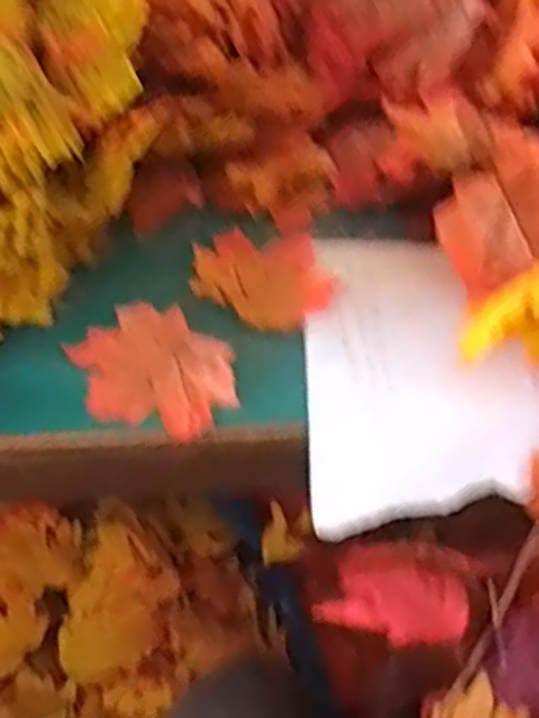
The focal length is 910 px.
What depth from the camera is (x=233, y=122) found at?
584mm

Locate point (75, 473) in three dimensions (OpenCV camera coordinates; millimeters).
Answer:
(-109, 65, 505)

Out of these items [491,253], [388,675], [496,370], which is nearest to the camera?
[496,370]

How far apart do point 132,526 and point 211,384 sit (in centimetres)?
46.0

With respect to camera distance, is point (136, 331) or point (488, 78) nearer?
point (136, 331)

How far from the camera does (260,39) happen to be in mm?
612

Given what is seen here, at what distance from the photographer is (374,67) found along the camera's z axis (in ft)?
2.12

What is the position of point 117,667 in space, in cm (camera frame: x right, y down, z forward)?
(-15.5, 31.4, 89.7)

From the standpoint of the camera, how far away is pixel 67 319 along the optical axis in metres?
0.55

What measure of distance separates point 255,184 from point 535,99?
187 millimetres

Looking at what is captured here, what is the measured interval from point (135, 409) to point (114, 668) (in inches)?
19.76

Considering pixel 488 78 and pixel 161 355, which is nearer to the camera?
pixel 161 355

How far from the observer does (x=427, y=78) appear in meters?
0.62

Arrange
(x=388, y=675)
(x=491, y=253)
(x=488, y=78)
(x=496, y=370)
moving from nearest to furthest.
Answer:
(x=496, y=370), (x=491, y=253), (x=488, y=78), (x=388, y=675)

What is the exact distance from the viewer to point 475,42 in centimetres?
59.8

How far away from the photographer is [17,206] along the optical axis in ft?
1.57

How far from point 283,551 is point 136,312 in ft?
1.35

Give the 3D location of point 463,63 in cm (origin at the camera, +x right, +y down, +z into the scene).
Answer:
(12.4, -18.8, 60.3)

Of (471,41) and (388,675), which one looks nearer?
(471,41)

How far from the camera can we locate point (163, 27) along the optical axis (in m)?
0.59

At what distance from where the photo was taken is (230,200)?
61.6 centimetres

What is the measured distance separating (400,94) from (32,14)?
9.65 inches

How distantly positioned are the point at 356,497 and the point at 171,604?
19.56 inches
